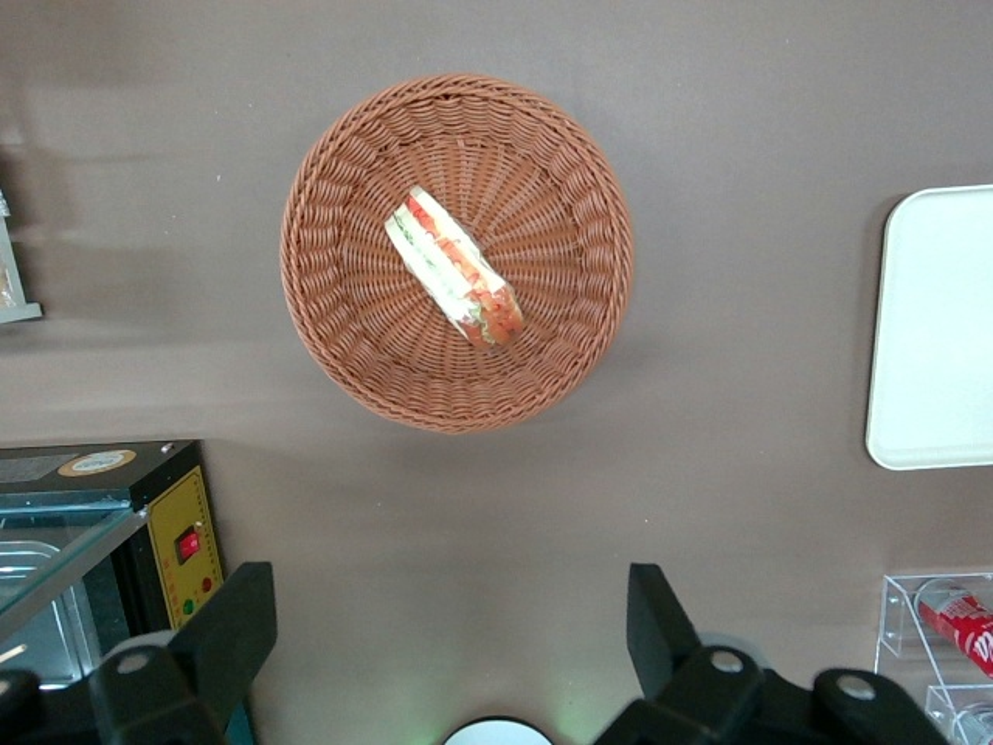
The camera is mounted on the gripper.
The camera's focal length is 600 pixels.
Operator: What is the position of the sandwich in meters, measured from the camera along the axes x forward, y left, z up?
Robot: (0.455, 0.035, 0.071)
